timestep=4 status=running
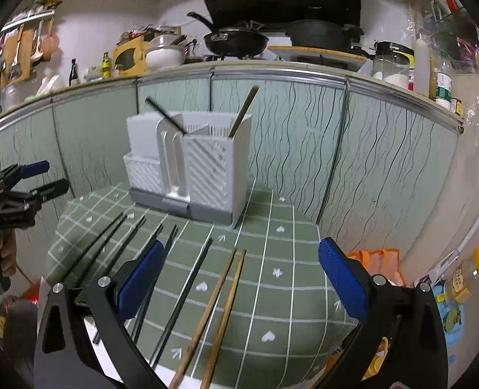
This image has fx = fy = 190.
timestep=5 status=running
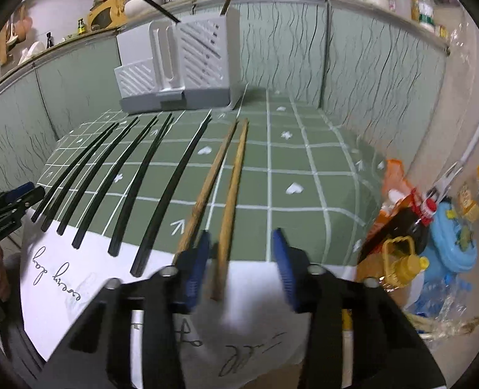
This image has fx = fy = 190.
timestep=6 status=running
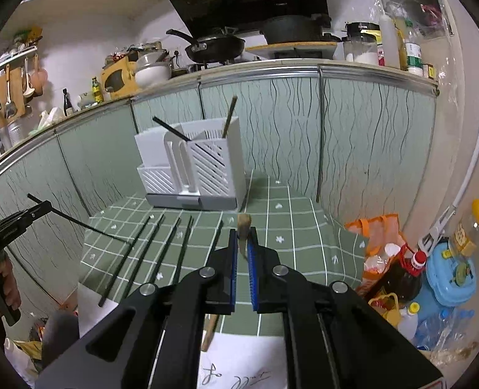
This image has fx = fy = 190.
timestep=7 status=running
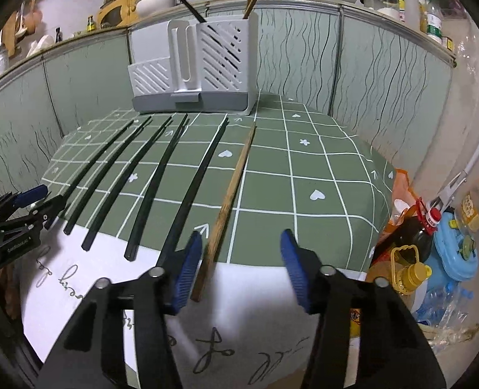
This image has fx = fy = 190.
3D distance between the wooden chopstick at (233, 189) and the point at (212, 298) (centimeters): 10
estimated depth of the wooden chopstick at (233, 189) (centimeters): 18
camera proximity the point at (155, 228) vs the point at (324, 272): point at (324, 272)
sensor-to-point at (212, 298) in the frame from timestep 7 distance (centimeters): 11
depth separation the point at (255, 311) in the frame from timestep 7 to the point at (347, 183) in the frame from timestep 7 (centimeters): 8
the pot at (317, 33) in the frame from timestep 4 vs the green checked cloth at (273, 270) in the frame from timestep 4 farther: pot
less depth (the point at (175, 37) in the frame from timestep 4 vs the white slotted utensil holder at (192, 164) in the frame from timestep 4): white slotted utensil holder at (192, 164) in the frame from timestep 4
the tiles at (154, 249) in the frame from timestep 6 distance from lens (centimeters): 33
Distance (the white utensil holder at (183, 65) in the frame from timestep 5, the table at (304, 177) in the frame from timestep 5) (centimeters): 26
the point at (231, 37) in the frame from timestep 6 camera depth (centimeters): 70
